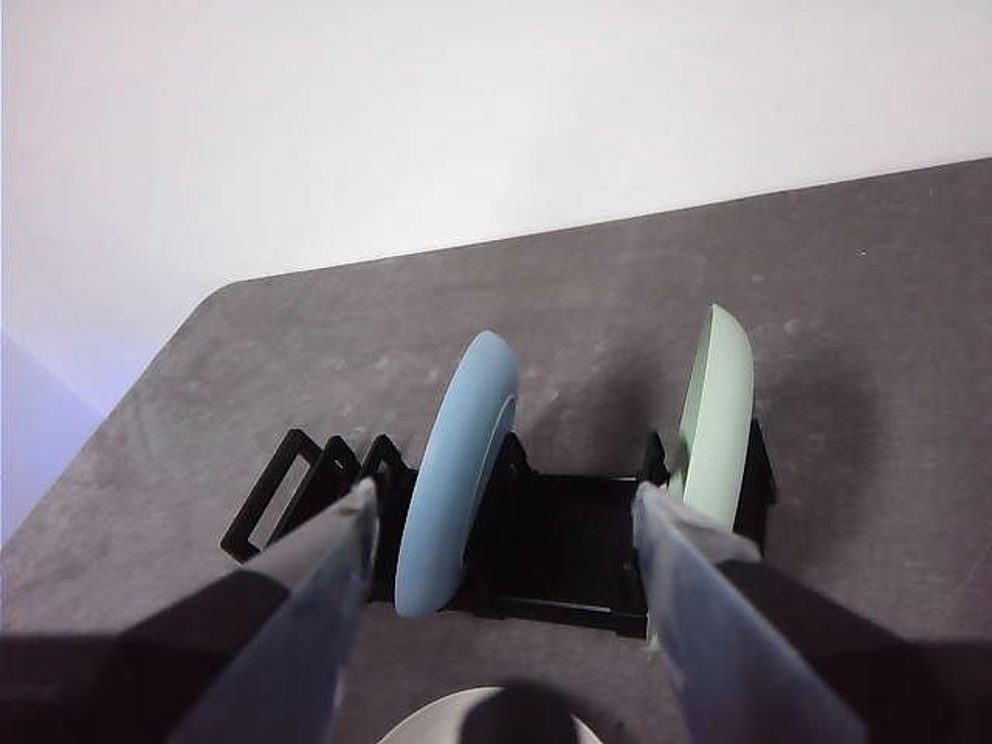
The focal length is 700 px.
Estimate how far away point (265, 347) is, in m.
0.895
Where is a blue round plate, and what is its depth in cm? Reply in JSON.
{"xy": [453, 473], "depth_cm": 38.5}
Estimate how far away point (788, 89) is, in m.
0.629
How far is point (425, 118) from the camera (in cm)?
76.4
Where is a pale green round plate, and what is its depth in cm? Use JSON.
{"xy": [712, 416], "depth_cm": 31.6}
